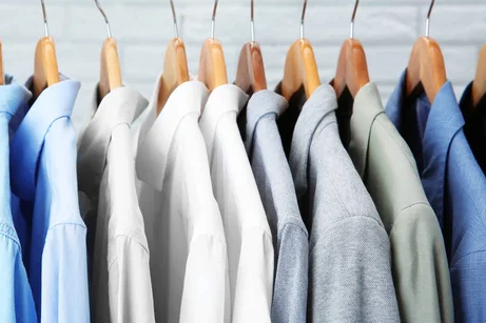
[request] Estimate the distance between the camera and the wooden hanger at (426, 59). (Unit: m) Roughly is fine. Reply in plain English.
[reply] The depth is 1.3 m.
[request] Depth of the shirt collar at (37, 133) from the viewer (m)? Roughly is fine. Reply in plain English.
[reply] It's about 1.2 m away.
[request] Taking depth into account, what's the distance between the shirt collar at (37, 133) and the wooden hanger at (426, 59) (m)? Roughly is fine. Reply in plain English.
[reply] About 0.5 m.
